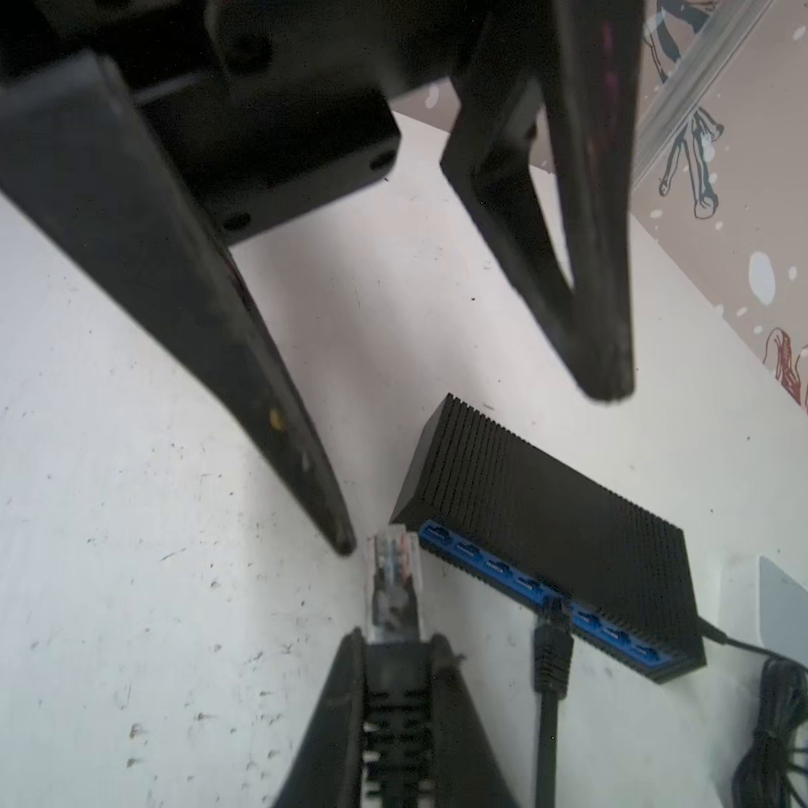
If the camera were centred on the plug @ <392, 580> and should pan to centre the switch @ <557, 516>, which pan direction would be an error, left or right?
Left.
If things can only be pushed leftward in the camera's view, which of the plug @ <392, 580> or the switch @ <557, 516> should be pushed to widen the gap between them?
The plug.
